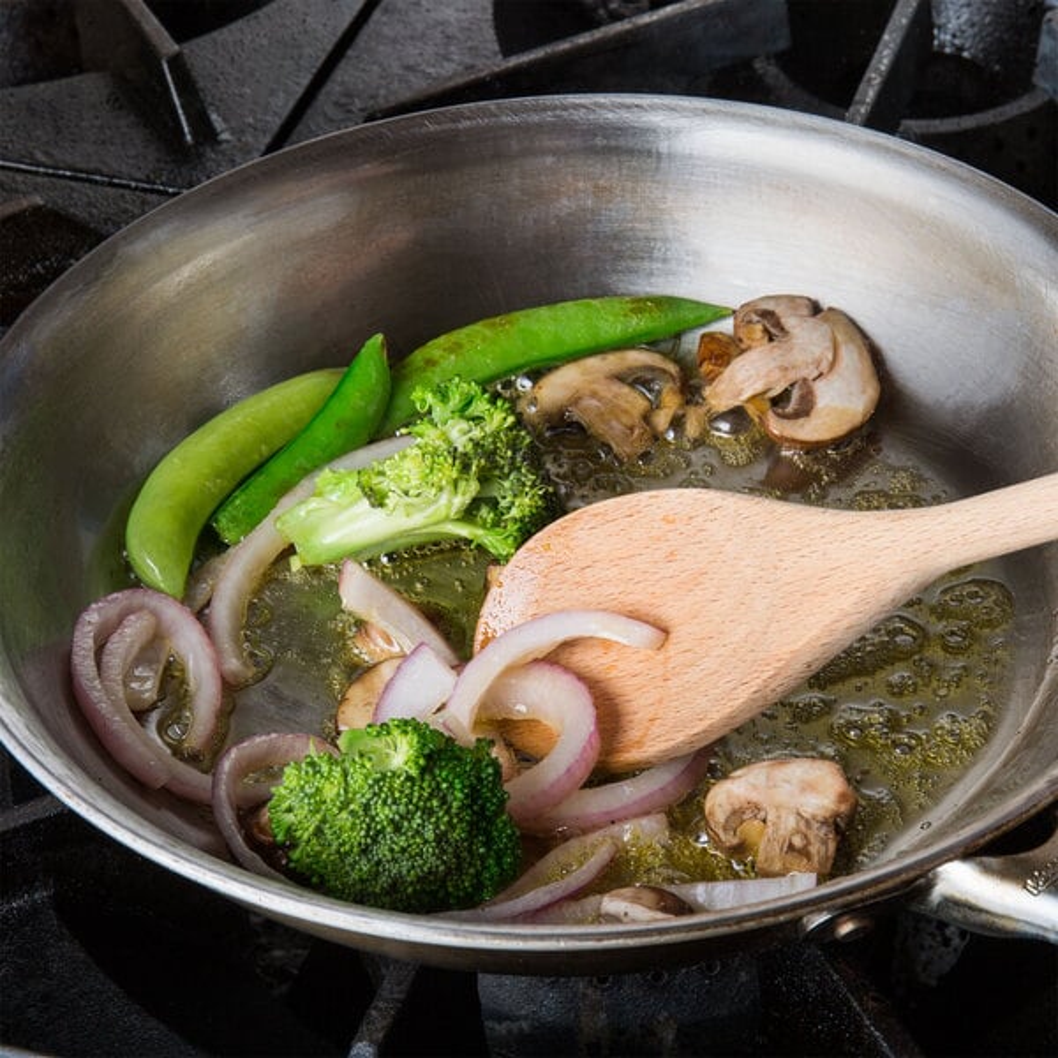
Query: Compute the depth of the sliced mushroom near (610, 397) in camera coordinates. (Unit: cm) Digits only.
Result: 47.6
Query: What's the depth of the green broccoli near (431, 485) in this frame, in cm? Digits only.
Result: 44.6
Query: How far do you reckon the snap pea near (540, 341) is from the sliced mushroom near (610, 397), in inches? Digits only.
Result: 1.0
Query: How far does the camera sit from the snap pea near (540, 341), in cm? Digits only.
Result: 49.0
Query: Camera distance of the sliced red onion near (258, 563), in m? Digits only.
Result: 0.455
